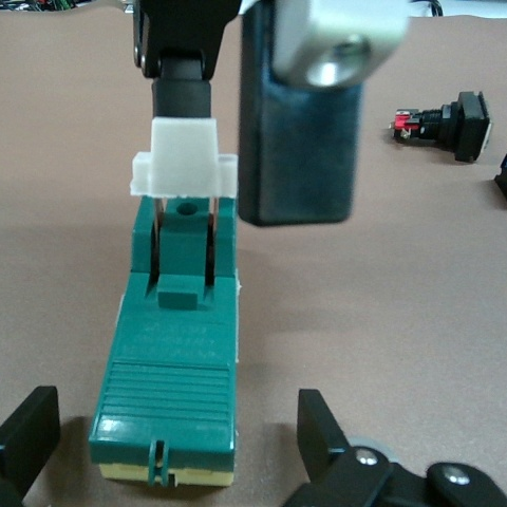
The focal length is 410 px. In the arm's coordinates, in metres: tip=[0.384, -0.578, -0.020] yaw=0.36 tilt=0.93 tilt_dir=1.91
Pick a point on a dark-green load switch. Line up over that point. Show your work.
Dark-green load switch: at (172, 364)
Spot straight below the gripper: (179, 412)
Offset right in the picture ≈ 0.000 m
Offset up in the picture ≈ -0.004 m
Picture right, in the arm's axes = (cos(yaw), sin(yaw)) = (cos(0.36), sin(0.36)) = (0.936, 0.352)
Picture up, in the arm's axes = (-sin(yaw), cos(yaw)) = (-0.352, 0.936)
Move = offset right × picture right + offset up × picture up = 0.000 × (0.936, 0.352) + (-0.004) × (-0.352, 0.936) = (0.001, -0.004) m
Target = tip + move = (0.384, -0.578) + (0.001, -0.004) = (0.385, -0.582) m
Distance to move = √(0.001² + (-0.004)²) = 0.004 m
Lined up before the move (within 0.02 m)? 0.004 < 0.02, so yes
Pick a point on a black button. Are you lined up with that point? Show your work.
Black button: at (444, 118)
Spot straight below the gripper: (179, 412)
Offset right in the picture ≈ 0.189 m
Offset up in the picture ≈ 0.209 m
Picture right, in the arm's axes = (cos(yaw), sin(yaw)) = (cos(0.36), sin(0.36)) = (0.936, 0.352)
Picture up, in the arm's axes = (-sin(yaw), cos(yaw)) = (-0.352, 0.936)
Move = offset right × picture right + offset up × picture up = 0.189 × (0.936, 0.352) + 0.209 × (-0.352, 0.936) = (0.103, 0.262) m
Target = tip + move = (0.384, -0.578) + (0.103, 0.262) = (0.487, -0.316) m
Distance to move = √(0.103² + 0.262²) = 0.282 m
Lined up (within 0.02 m)? 0.282 ≥ 0.02, so no
